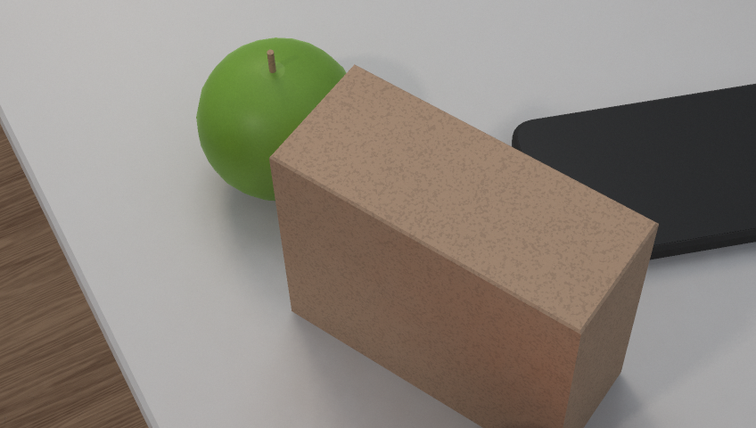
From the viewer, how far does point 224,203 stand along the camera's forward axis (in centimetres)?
54.6

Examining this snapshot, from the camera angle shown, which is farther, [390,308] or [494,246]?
[390,308]

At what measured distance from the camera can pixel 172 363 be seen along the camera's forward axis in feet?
1.662

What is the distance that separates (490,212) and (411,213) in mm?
24

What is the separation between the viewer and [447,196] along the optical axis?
427 millimetres

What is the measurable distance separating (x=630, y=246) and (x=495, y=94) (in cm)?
17.0

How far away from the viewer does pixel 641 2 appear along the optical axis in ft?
1.969

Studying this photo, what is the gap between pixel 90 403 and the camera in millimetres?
1549

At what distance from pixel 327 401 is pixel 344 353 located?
0.020m

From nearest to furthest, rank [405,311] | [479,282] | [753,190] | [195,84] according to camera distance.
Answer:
[479,282]
[405,311]
[753,190]
[195,84]

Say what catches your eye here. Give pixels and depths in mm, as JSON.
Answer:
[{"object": "box", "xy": [456, 258], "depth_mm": 415}]

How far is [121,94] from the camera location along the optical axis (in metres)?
0.578

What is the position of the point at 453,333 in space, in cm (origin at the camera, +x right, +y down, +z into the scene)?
(2.4, 3.9, 44.9)

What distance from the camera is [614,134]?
55.0cm

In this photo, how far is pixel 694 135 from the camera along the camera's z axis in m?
0.549

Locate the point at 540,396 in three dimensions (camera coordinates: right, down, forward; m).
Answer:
(0.052, 0.058, 0.444)

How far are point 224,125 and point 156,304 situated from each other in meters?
0.072

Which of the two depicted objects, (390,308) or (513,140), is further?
(513,140)
